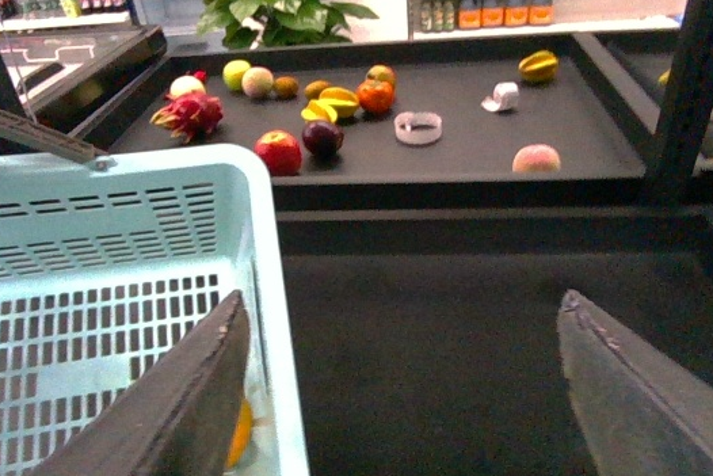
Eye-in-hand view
The true width of the red fruit at (193, 114) is 9 centimeters.
Measured end to end, the red fruit at (193, 114) is approximately 13 centimeters.
The picture puts the red apple at (277, 148) at a depth of 102 centimeters.
